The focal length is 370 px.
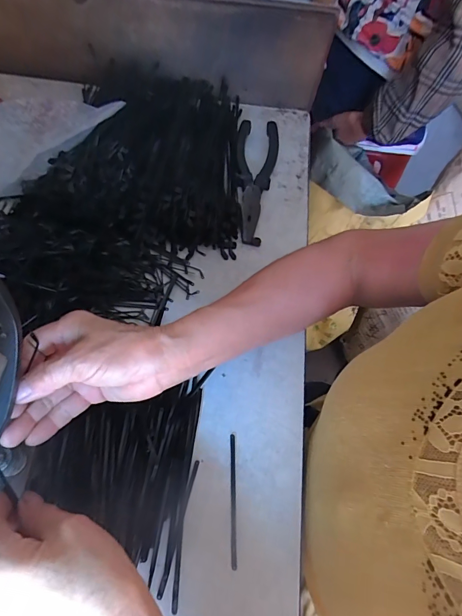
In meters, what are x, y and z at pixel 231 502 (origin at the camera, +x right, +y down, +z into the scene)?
(-0.001, 0.161, 0.298)

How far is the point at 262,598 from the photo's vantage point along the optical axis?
0.27 m

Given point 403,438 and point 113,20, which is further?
point 113,20

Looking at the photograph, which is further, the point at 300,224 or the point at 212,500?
the point at 300,224

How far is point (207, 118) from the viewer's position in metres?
0.49

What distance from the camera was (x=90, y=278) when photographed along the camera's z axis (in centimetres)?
36.5

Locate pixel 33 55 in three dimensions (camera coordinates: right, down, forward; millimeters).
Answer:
(-260, -329, 489)

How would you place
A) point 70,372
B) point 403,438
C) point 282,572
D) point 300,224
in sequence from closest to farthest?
point 403,438, point 70,372, point 282,572, point 300,224

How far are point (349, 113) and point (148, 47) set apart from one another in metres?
0.45

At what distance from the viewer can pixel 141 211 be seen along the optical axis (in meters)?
0.40

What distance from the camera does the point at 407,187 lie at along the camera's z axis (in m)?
1.68

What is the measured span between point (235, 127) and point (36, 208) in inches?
10.82

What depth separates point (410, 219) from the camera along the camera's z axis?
0.77 meters

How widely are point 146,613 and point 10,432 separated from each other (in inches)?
5.65

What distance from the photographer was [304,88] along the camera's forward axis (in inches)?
19.37

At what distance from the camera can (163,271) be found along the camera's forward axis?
1.282 feet

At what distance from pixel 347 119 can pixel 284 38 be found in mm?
379

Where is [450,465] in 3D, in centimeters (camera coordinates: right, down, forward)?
(11.0, 8.0, 18.6)

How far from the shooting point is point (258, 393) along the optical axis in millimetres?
345

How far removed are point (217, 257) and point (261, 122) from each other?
21.5 cm

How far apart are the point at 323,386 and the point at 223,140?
0.37m

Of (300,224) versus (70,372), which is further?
(300,224)

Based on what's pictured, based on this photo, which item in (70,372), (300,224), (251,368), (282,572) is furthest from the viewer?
(300,224)
